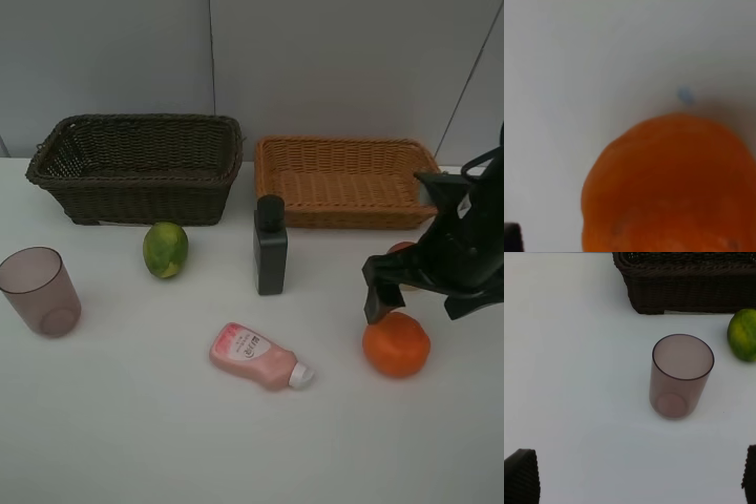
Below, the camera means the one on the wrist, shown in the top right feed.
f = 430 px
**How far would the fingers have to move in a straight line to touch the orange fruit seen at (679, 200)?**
Looks like 25 mm.

